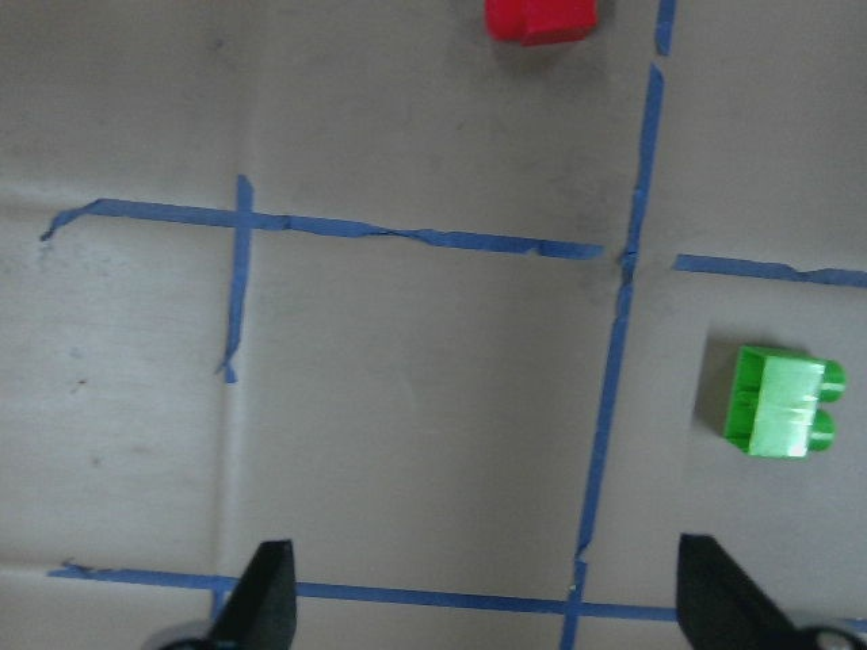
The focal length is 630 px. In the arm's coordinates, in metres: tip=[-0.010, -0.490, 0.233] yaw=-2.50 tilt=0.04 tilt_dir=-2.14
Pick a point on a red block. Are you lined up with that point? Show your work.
Red block: at (529, 20)
Going straight down, the gripper lands at: (443, 378)
Error right in the picture ≈ 0.048 m
Error up in the picture ≈ 0.201 m
Picture right, in the arm's axes = (cos(yaw), sin(yaw)) = (cos(-2.50), sin(-2.50)) = (-0.801, -0.598)
Picture up, in the arm's axes = (-sin(yaw), cos(yaw)) = (0.598, -0.801)
Move = error right * picture right + error up * picture up = 0.048 * (-0.801, -0.598) + 0.201 * (0.598, -0.801) = (0.082, -0.190) m
Target = tip + move = (-0.010, -0.490) + (0.082, -0.190) = (0.072, -0.680) m
Distance to move = sqrt(0.082^2 + (-0.190)^2) = 0.207 m
Lined up (within 0.02 m)? 0.207 >= 0.02, so no
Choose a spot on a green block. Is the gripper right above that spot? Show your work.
Green block: at (778, 420)
Going straight down, the gripper lands at: (443, 378)
Error right in the picture ≈ 0.199 m
Error up in the picture ≈ -0.024 m
Picture right, in the arm's axes = (cos(yaw), sin(yaw)) = (cos(-2.50), sin(-2.50)) = (-0.801, -0.598)
Picture up, in the arm's axes = (-sin(yaw), cos(yaw)) = (0.598, -0.801)
Move = error right * picture right + error up * picture up = 0.199 * (-0.801, -0.598) + (-0.024) * (0.598, -0.801) = (-0.174, -0.100) m
Target = tip + move = (-0.010, -0.490) + (-0.174, -0.100) = (-0.184, -0.590) m
Distance to move = sqrt((-0.174)^2 + (-0.100)^2) = 0.201 m
Lined up (within 0.02 m)? 0.201 >= 0.02, so no
